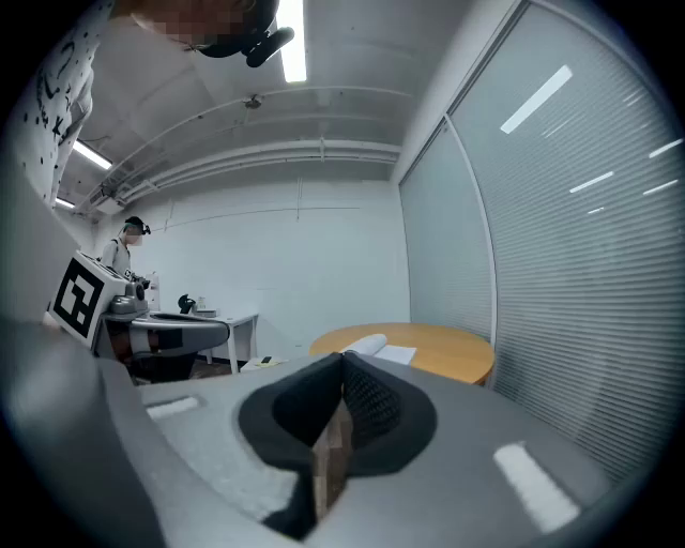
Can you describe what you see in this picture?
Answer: Past your gripper's dark jaws is a white-walled room with a wooden-coloured table, a glass partition with blinds on the right, and a person in a dark cap standing by a white table on the left, while part of another person shows at the upper left.
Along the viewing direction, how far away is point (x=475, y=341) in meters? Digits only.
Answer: 0.71
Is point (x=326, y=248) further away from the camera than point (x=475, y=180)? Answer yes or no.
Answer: Yes.
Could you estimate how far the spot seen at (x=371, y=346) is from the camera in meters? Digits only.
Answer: 0.70
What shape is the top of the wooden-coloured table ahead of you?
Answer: The tabletop is round.
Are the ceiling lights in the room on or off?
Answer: The ceiling lights are on.
